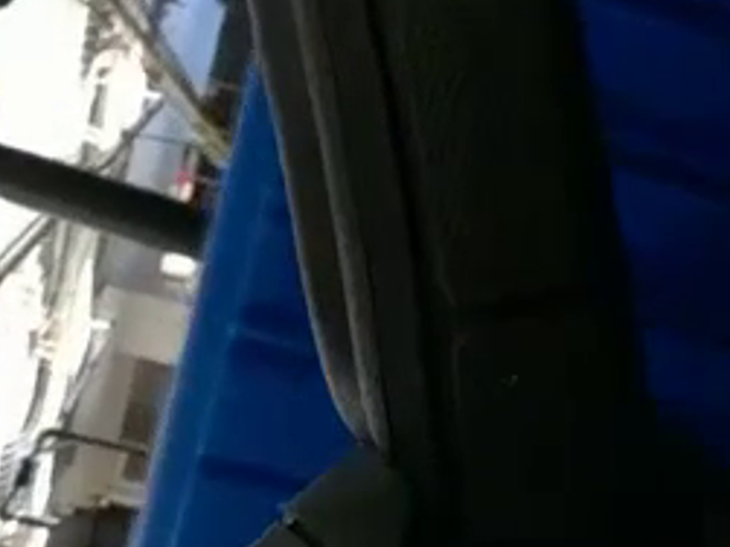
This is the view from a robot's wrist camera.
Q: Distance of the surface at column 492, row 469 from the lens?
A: 7.6 cm.
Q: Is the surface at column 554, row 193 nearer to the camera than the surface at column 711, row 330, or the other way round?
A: The surface at column 554, row 193.
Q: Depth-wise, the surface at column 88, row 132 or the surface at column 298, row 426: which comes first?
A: The surface at column 298, row 426.
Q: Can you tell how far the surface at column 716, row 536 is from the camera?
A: 7.1 cm.
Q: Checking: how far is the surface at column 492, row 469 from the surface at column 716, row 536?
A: 1.8 cm.
